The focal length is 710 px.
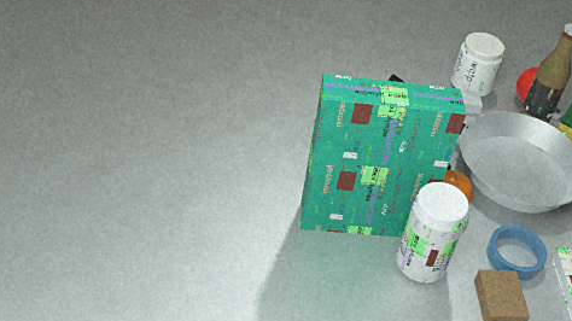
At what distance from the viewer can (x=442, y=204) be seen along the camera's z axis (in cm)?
99.5

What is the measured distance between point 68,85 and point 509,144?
0.818m

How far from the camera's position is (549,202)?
1.220 metres

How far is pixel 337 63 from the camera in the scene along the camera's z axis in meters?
1.449

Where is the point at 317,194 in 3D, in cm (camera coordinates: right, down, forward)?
(4.8, 5.1, 107.3)

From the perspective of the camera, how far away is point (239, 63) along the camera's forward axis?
141.5cm

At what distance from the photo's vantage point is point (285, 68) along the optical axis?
4.656 feet

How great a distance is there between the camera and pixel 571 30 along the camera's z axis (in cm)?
120.7

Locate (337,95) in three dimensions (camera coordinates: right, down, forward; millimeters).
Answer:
(68, -86, 948)

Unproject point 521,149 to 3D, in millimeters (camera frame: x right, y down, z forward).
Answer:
(445, -20, 1313)

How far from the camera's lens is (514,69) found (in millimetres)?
1503

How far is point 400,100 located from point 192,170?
403 millimetres

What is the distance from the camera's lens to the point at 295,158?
1.241 meters

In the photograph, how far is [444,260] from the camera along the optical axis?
1040 millimetres
